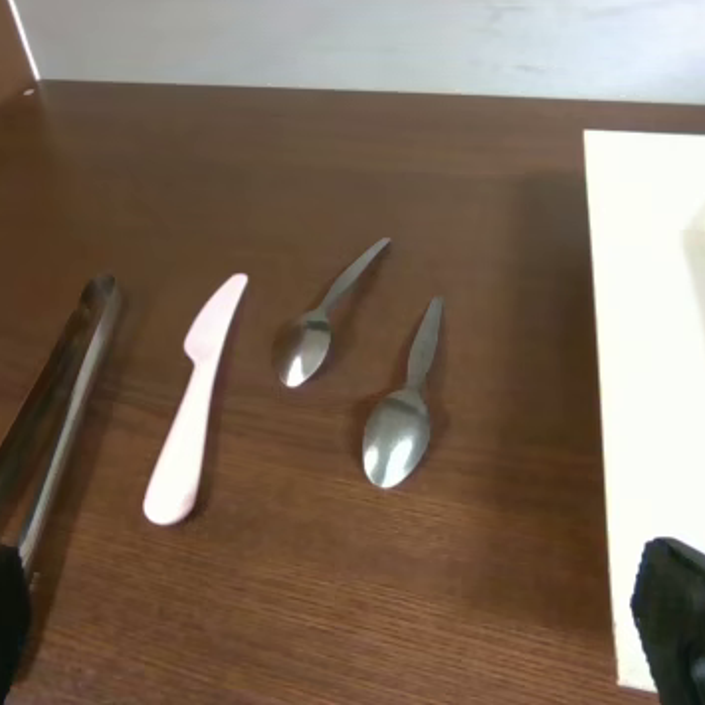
A bar sliding in from the left side of the image would reach which one last, the large metal spoon near (x=399, y=426) or the knife near (x=179, y=468)?
The large metal spoon.

If the large metal spoon near (x=399, y=426) and the knife near (x=179, y=468) were packed into a tray keeping their left-to-right order from the photo, which end would the large metal spoon near (x=399, y=426) go in, left or right?
Right.

